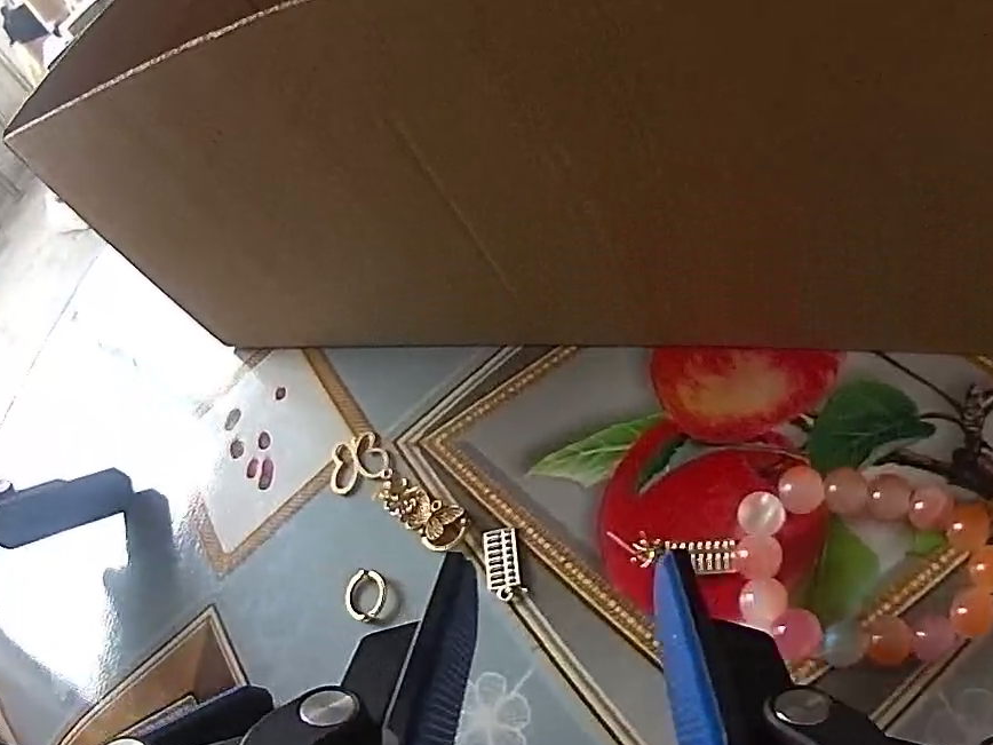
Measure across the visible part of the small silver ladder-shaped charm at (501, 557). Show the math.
True span ~ 1.8 cm
Edges: (497, 527), (507, 601)
Span in pixels = sqrt((507 - 497)**2 + (601 - 527)**2) = 75 px
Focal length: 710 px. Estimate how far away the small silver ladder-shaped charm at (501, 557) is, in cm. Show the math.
Depth = focal length * true span / span in pixels = 710 * 1.8 / 75 = 17.0 cm
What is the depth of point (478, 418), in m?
0.186
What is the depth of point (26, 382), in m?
0.281
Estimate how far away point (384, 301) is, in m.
0.180
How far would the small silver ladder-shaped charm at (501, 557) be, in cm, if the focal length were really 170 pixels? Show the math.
Depth = focal length * true span / span in pixels = 170 * 1.8 / 75 = 4.1 cm
